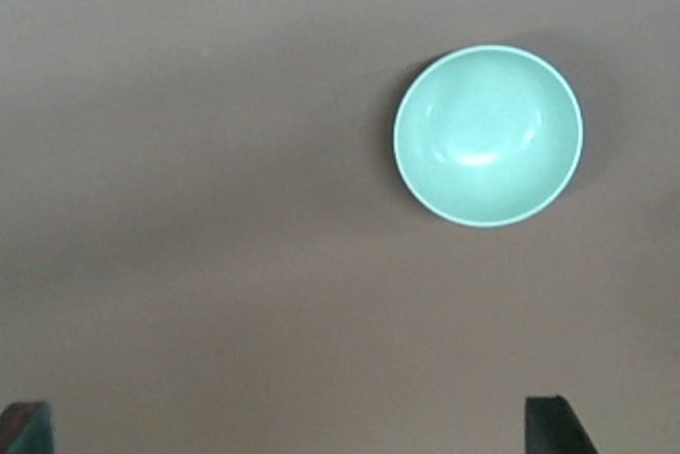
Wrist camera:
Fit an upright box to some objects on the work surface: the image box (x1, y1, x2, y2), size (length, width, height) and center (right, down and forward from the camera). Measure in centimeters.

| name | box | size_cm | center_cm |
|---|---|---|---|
| green bowl | [394, 46, 583, 228] | [13.2, 13.0, 3.8] | [11.1, -7.1, 60.6] |

